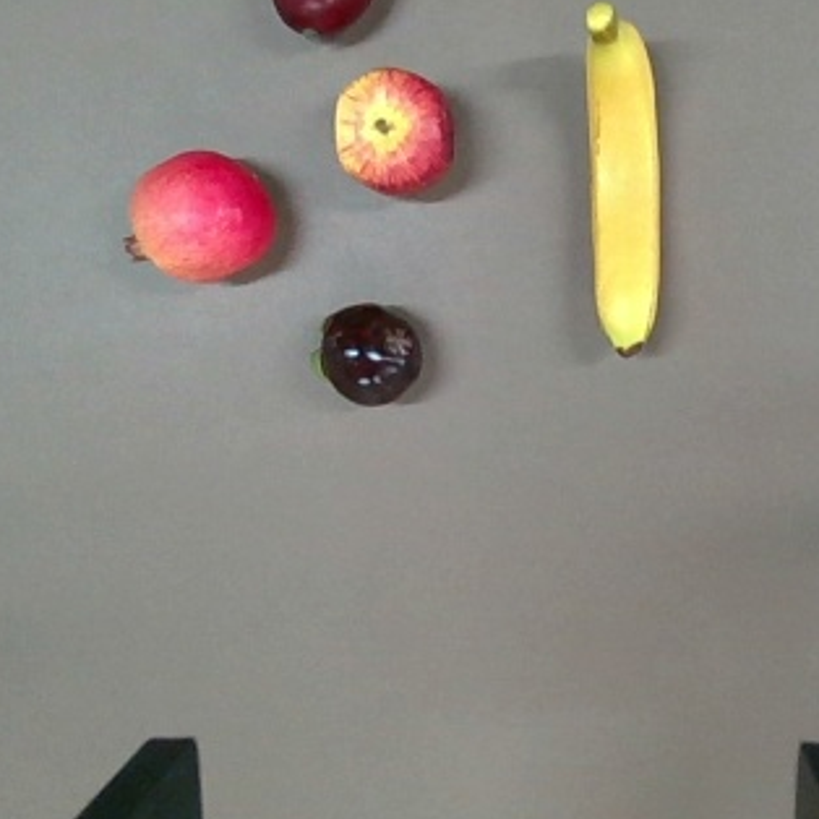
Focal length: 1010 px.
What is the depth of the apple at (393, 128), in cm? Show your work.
Actual size ≈ 6.8 cm
Edge pixels: (393, 69), (393, 194)
Size in pixels = 194 − 69 = 125 px
Distance = focal length × actual size ÷ size in pixels = 1010 × 6.8 ÷ 125 = 54.9 cm
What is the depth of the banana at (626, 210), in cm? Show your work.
Actual size ≈ 18.6 cm
Edge pixels: (620, 16), (631, 352)
Size in pixels = √((631 − 620)² + (352 − 16)²) = 336 px
Distance = focal length × actual size ÷ size in pixels = 1010 × 18.6 ÷ 336 = 55.9 cm
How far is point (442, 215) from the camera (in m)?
0.625
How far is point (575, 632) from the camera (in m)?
0.653
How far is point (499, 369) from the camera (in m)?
0.635
